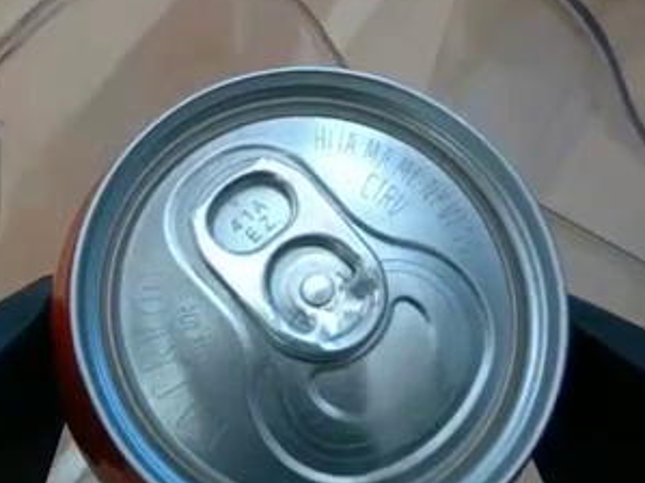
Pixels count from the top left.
estimated 3D distance, the surface at [503, 134] to the surface at [3, 294]	6.2 inches
front-most of the surface at [234, 430], the surface at [76, 188]	The surface at [234, 430]
depth at the surface at [67, 389]	3.2 inches
the surface at [622, 143] z-depth	9.1 inches
